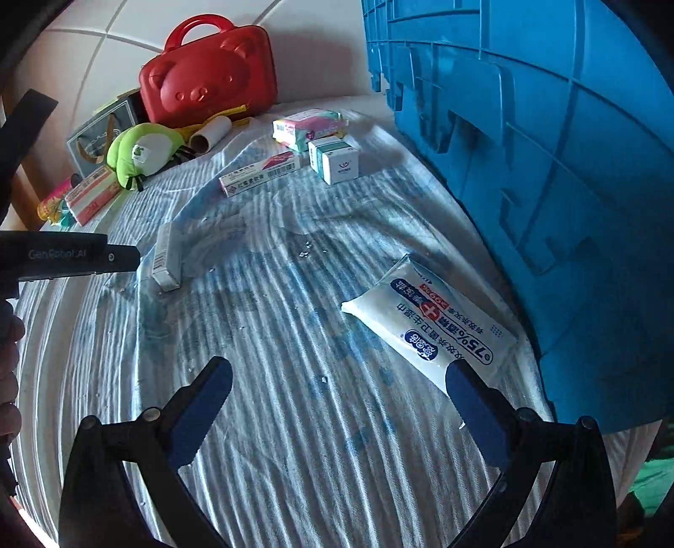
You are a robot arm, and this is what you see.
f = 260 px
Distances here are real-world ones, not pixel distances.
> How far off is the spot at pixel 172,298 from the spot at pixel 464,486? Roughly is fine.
about 26 centimeters
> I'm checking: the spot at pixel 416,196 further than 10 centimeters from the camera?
yes
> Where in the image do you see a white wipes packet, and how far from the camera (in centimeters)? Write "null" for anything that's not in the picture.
434,329, 14 centimeters
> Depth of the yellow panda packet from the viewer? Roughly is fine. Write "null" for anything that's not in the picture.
null
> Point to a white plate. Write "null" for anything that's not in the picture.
null
